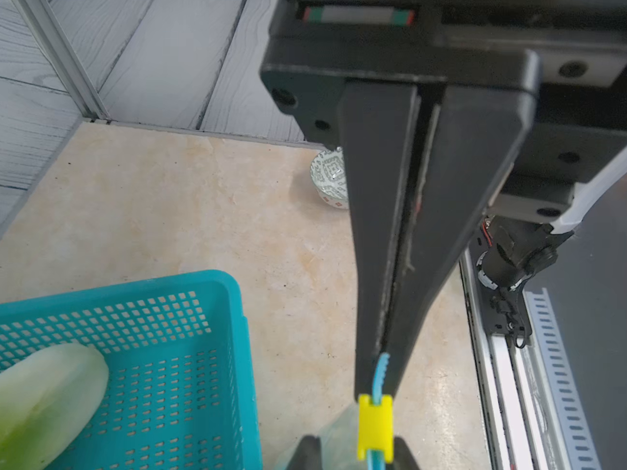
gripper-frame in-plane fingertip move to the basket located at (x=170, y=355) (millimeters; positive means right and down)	-211, 187
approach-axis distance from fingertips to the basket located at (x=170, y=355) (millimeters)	239
